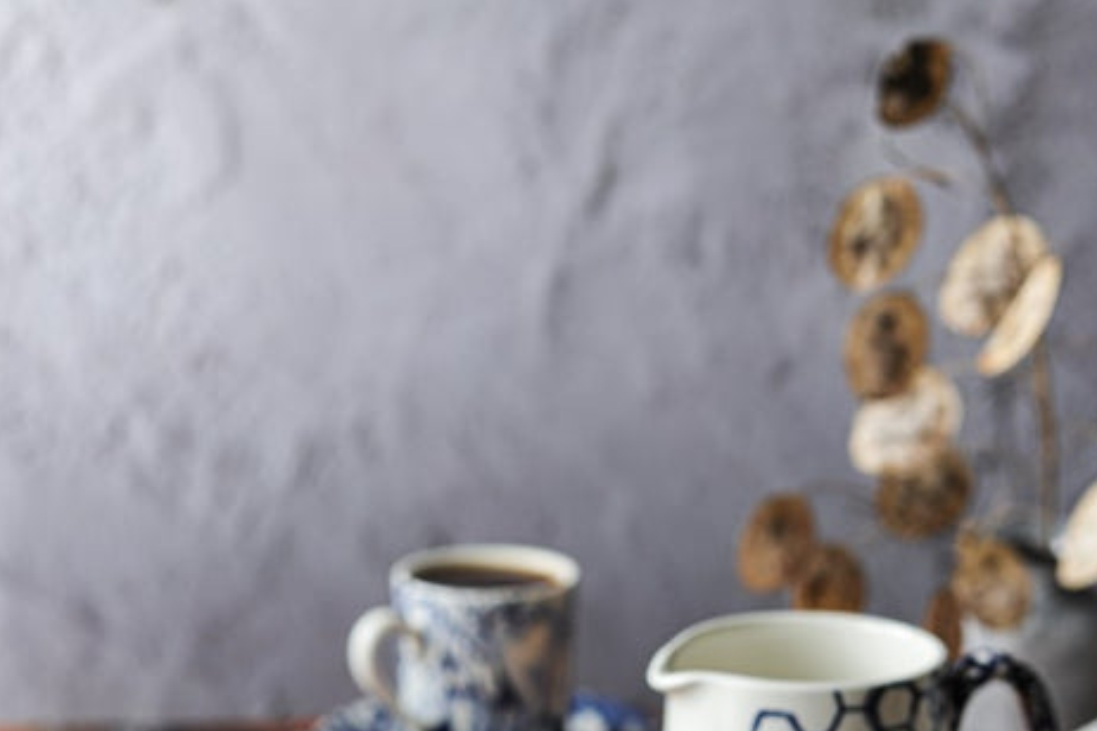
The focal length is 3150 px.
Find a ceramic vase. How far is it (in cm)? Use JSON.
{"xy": [1055, 656], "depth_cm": 106.1}
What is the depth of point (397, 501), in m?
1.212
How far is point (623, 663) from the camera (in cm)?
124.5
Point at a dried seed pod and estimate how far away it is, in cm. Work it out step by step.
Location: (1022, 319)
Edge pixels: (988, 373), (1060, 259)
Size in the image = √((1060 − 988)² + (373 − 259)²) = 135 px
True size ≈ 4.4 cm
Distance from the camera = focal length × true size / size in the image = 3150 × 4.4 / 135 = 102.7 cm
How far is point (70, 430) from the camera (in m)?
1.196
